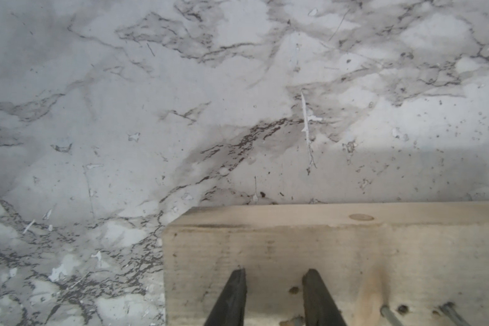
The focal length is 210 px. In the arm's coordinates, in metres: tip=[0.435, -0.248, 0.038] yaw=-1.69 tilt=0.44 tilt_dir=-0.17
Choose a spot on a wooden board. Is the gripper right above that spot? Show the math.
Wooden board: at (482, 256)
Spot straight below the gripper: (271, 278)
Offset right in the picture ≈ 0.087 m
Offset up in the picture ≈ 0.012 m
Picture right, in the arm's axes = (cos(yaw), sin(yaw)) = (cos(-1.69), sin(-1.69)) = (-0.119, -0.993)
Picture up, in the arm's axes = (-sin(yaw), cos(yaw)) = (0.993, -0.119)
Move = offset right × picture right + offset up × picture up = 0.087 × (-0.119, -0.993) + 0.012 × (0.993, -0.119) = (0.002, -0.088) m
New position = tip + move = (0.435, -0.248) + (0.002, -0.088) = (0.437, -0.336) m
Length of the move = √(0.002² + (-0.088)²) = 0.088 m
Lined up (within 0.02 m)? 0.088 ≥ 0.02, so no
